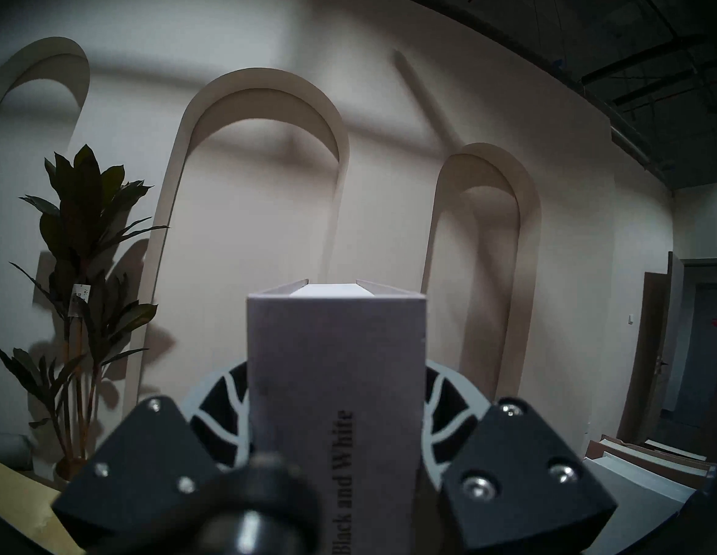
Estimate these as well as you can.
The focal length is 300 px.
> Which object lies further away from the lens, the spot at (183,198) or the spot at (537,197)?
the spot at (537,197)
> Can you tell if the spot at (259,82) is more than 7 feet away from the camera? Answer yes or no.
no
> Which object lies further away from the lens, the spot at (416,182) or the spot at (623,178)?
the spot at (623,178)
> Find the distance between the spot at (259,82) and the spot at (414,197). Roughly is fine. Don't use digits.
three feet
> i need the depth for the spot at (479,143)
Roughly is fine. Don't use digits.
six feet
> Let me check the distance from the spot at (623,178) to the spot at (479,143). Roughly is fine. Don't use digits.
seven feet
